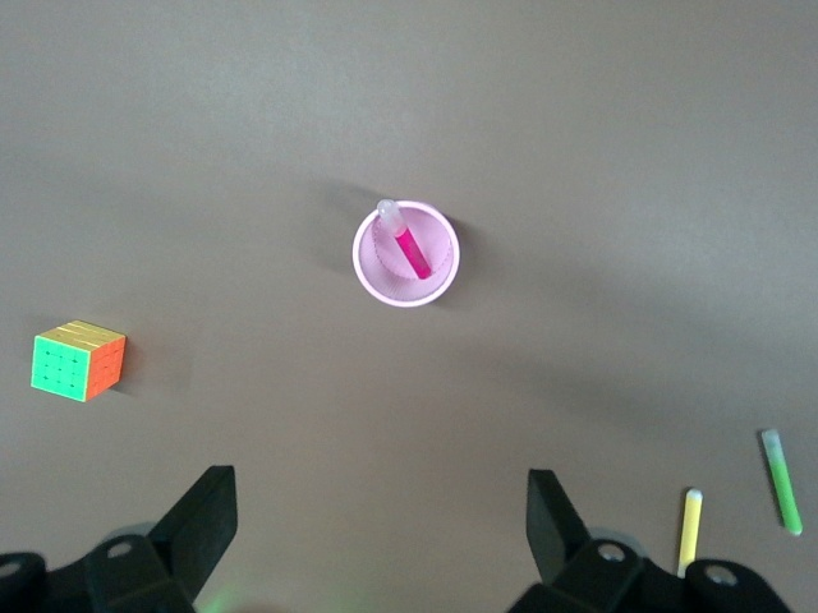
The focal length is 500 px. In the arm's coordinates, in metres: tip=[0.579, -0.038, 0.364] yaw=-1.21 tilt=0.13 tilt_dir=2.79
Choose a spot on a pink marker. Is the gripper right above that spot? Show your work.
Pink marker: pixel (393, 220)
Where the gripper would land: (431, 306)
Gap right in the picture ≈ -0.025 m
Gap up in the picture ≈ 0.091 m
Picture right, in the arm's axes = (cos(yaw), sin(yaw)) = (cos(-1.21), sin(-1.21)) = (0.353, -0.936)
Picture up, in the arm's axes = (-sin(yaw), cos(yaw)) = (0.936, 0.353)
Move = gap right × picture right + gap up × picture up = -0.025 × (0.353, -0.936) + 0.091 × (0.936, 0.353) = (0.076, 0.056) m
New position = tip + move = (0.579, -0.038) + (0.076, 0.056) = (0.655, 0.018) m
Distance to move = √(0.076² + 0.056²) = 0.094 m
Lined up (within 0.02 m)? 0.094 ≥ 0.02, so no
